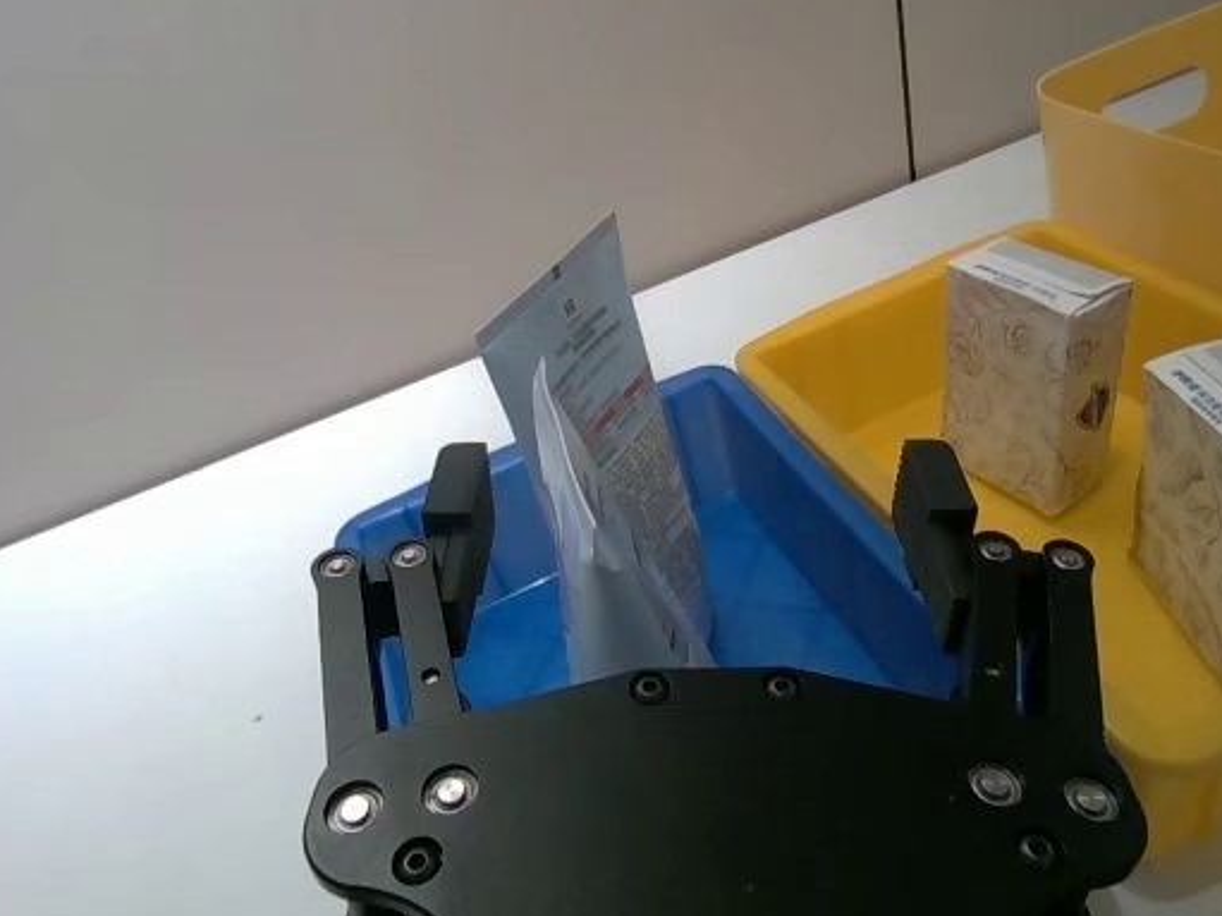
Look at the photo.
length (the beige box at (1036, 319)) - 10.0 cm.
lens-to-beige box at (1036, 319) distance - 34.6 cm.
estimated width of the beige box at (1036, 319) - 6.5 cm.
